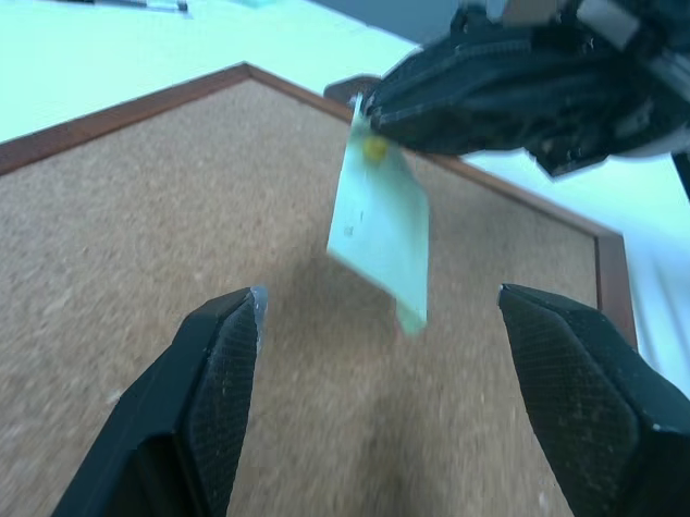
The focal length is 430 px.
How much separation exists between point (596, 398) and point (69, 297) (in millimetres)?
152

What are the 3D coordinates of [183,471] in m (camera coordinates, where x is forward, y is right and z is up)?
(0.060, -0.023, -0.031)

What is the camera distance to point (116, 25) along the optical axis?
35.4cm

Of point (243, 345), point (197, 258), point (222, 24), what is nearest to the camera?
point (243, 345)

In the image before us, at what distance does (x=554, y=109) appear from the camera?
4.45 inches

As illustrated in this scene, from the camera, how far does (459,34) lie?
0.116 metres

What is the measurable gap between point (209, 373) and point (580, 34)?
5.17 inches

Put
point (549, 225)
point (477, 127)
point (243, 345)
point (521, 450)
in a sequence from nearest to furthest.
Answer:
point (243, 345), point (477, 127), point (521, 450), point (549, 225)

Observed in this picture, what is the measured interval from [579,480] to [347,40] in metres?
0.500

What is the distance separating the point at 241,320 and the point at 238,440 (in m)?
0.024

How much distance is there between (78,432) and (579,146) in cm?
17.4

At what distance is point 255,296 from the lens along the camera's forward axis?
11.0 cm

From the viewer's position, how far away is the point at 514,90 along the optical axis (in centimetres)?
11.0

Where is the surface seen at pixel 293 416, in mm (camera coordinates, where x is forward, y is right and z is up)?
(132, -16, -49)

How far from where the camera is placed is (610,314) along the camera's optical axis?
212 mm

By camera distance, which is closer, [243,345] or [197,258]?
[243,345]

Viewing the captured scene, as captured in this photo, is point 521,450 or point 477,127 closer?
point 477,127

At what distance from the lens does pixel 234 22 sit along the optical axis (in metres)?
0.433

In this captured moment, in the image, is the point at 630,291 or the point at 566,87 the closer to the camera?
the point at 566,87

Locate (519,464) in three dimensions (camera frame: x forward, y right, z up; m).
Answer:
(0.140, 0.058, -0.068)

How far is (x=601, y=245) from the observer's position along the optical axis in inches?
10.16

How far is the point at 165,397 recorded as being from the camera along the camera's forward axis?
6.3 cm
